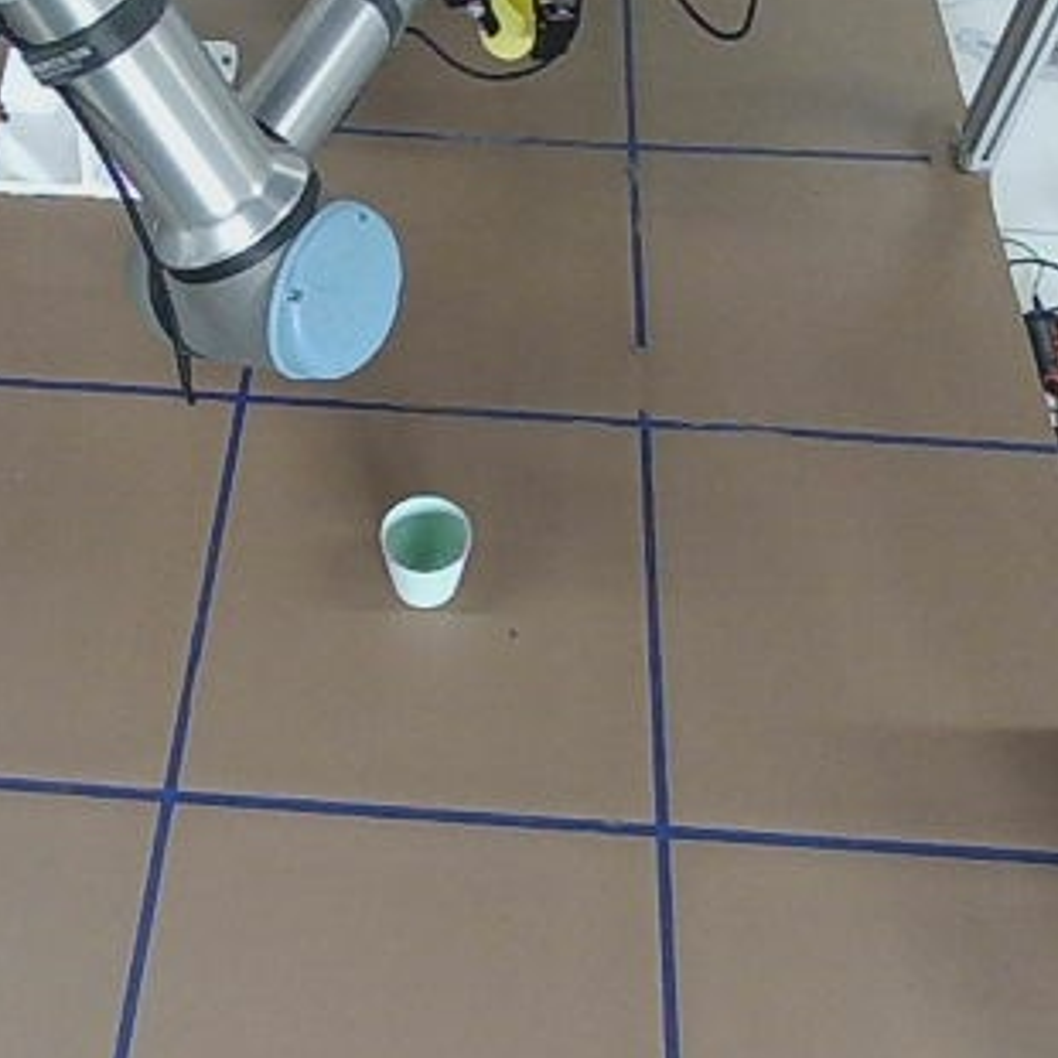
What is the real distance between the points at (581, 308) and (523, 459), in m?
0.199
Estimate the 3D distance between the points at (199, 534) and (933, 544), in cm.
67.5
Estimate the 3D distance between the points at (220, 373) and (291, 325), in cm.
49.1
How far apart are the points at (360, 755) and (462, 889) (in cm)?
13.5
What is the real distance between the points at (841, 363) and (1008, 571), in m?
0.261
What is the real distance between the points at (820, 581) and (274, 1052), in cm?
60.7
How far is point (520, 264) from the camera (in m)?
1.351
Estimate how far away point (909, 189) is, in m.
1.424
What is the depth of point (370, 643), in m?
1.099
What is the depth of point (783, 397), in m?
1.259
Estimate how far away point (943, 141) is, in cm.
144.6
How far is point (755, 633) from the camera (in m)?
1.107
